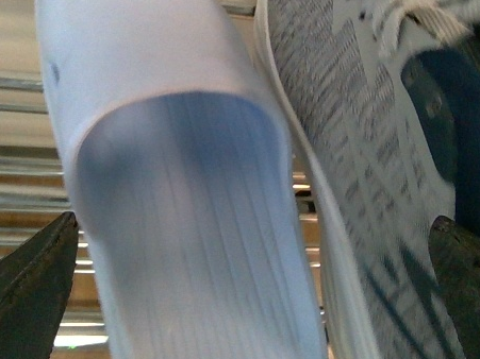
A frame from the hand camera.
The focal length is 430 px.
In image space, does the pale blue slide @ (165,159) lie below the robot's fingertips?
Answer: No.
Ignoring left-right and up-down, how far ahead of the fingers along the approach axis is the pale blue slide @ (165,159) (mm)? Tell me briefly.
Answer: Close to 70mm.
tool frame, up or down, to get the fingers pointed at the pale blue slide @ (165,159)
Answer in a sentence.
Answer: You'd move down.
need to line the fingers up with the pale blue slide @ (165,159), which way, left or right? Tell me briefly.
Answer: Should be left.
